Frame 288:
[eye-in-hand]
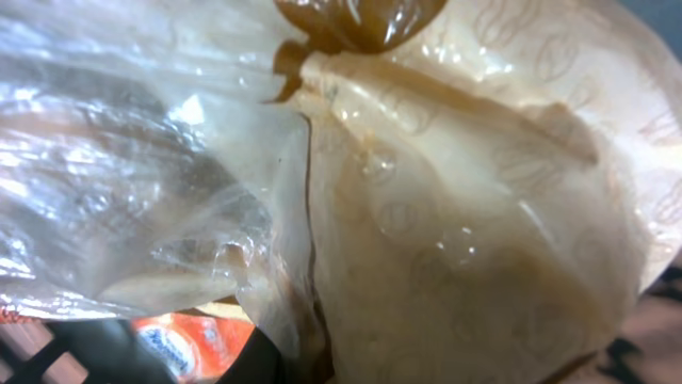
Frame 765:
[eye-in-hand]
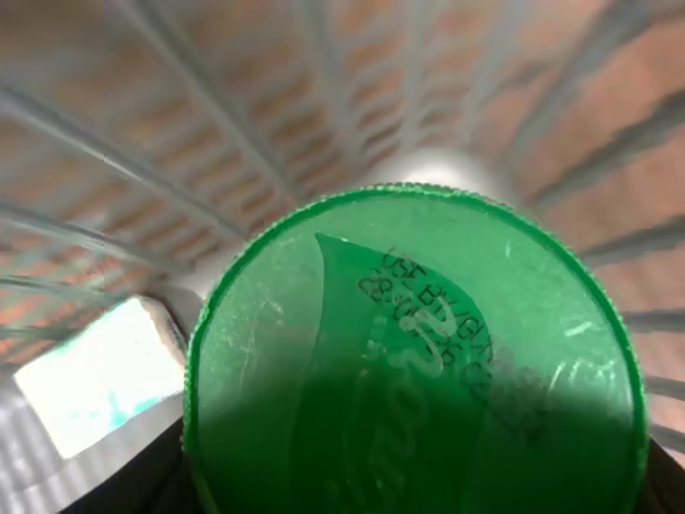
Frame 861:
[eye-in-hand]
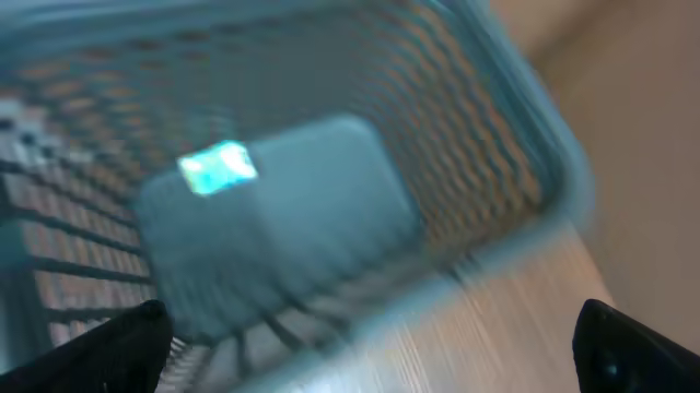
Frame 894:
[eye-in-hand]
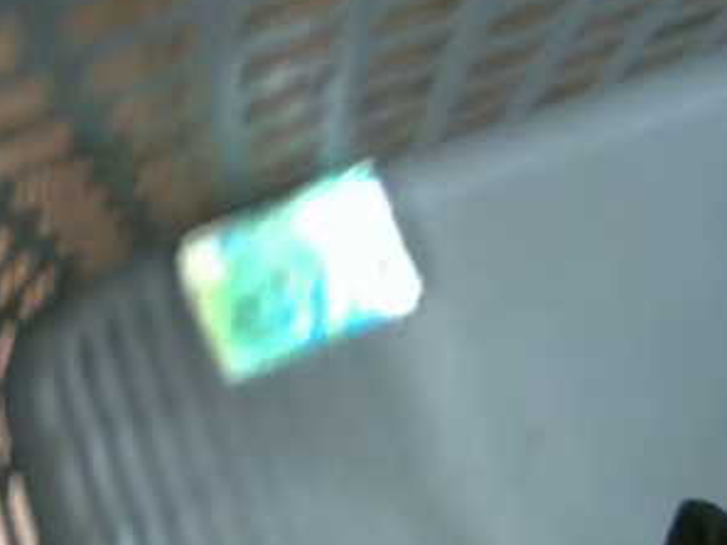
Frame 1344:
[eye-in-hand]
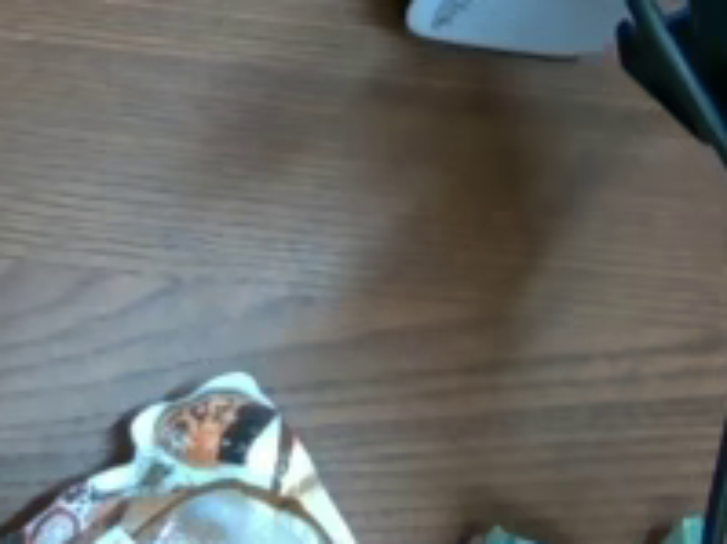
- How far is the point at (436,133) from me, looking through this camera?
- About 51.3 centimeters from the camera.
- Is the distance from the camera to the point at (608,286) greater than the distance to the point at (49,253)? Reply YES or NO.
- YES
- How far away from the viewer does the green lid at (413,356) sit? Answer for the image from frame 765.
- I'd say 7.0 centimeters.
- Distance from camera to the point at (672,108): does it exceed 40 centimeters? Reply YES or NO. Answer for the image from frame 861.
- YES
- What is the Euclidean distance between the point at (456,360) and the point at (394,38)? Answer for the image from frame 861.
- Around 44.4 centimeters, point to point.
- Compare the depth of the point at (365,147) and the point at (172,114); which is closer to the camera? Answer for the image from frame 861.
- The point at (172,114), I think.
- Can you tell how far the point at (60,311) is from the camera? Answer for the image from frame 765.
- Maybe 23.1 centimeters.
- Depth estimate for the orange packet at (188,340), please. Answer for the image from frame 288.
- Depth: 17.7 centimeters.
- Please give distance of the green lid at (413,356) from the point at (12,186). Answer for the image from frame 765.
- roughly 13.0 centimeters
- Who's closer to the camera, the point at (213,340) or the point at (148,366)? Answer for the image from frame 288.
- The point at (213,340), I think.
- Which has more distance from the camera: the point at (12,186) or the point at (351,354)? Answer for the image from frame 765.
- The point at (12,186) lies farther out.
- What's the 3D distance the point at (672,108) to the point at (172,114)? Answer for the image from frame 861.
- About 66.0 centimeters, straight-line.
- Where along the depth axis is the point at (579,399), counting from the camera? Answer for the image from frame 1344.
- The camera is 51.1 centimeters from the point at (579,399).
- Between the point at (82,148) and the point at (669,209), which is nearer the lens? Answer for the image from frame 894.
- I'd say the point at (82,148).
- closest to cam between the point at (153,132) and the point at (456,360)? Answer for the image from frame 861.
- Going with the point at (153,132).
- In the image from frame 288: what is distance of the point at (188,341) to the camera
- It's roughly 17.7 centimeters from the lens.
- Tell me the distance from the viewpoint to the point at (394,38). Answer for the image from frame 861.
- Somewhere near 41.0 centimeters.
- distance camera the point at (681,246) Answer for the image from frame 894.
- Close to 33.2 centimeters.
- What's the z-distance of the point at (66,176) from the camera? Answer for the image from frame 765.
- Its depth is about 14.6 centimeters.
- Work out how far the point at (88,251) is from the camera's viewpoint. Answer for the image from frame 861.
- About 28.8 centimeters.
